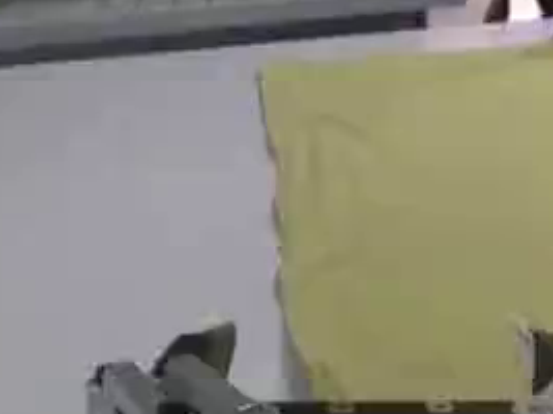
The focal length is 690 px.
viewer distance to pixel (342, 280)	31.2 cm
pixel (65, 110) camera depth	53.3 cm
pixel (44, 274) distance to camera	34.2 cm
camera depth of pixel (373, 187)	38.6 cm
